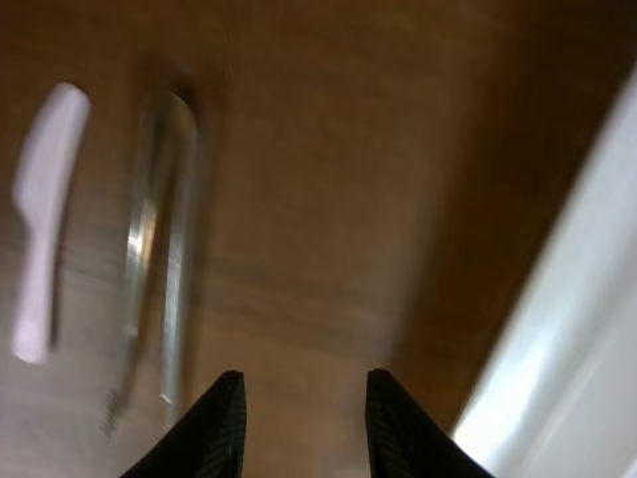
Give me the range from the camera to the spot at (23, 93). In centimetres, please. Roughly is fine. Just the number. 21
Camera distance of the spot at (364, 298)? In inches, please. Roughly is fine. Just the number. 10
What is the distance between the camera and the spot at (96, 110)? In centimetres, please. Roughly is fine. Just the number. 21
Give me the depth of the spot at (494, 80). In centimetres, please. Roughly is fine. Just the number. 20
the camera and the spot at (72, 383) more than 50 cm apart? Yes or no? no
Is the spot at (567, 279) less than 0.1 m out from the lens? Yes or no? no
